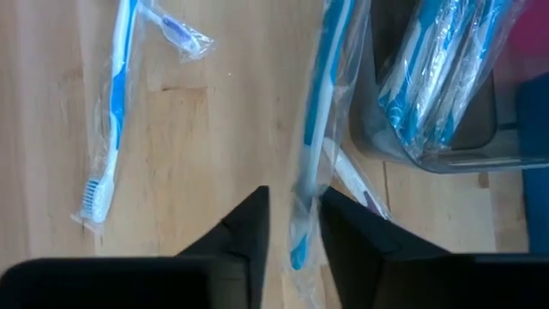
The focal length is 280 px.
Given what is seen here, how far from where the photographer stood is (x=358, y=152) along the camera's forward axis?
0.218 metres

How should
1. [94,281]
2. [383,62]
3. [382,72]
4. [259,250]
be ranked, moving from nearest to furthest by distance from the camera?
[94,281]
[259,250]
[382,72]
[383,62]

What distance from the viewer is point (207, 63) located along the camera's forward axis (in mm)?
212

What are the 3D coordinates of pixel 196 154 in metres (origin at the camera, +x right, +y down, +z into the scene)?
(-0.058, 0.002, 0.209)

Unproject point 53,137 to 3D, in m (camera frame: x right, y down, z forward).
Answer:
(-0.160, -0.011, 0.202)

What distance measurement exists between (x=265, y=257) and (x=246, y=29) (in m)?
0.179

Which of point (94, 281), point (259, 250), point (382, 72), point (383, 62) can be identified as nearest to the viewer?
point (94, 281)

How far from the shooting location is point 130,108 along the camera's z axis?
8.13 inches

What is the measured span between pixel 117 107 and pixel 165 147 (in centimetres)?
4.2

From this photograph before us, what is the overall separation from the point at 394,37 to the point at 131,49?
202 mm

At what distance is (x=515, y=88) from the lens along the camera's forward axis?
0.224 metres

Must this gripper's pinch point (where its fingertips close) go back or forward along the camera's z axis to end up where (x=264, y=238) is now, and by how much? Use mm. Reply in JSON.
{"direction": "back", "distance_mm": 18}

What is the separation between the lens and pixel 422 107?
0.574ft

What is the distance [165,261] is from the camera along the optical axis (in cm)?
3.6

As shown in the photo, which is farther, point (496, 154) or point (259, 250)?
point (496, 154)

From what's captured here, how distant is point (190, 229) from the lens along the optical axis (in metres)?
0.207

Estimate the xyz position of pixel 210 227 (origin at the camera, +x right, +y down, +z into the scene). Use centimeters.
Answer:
(-4.7, 5.5, 20.8)

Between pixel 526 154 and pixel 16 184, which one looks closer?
pixel 16 184

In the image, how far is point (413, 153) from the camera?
0.593 ft

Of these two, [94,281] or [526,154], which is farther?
[526,154]

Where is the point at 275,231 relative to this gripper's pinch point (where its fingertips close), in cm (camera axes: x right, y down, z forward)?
(-0.9, 4.1, 10.2)

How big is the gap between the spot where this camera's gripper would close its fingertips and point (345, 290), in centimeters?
3.8

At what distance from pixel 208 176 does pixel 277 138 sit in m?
0.059

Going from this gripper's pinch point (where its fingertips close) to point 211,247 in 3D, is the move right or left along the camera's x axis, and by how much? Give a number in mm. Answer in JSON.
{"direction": "left", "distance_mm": 24}

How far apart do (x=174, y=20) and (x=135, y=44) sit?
1.34 inches

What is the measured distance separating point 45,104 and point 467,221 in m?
0.334

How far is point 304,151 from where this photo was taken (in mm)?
94
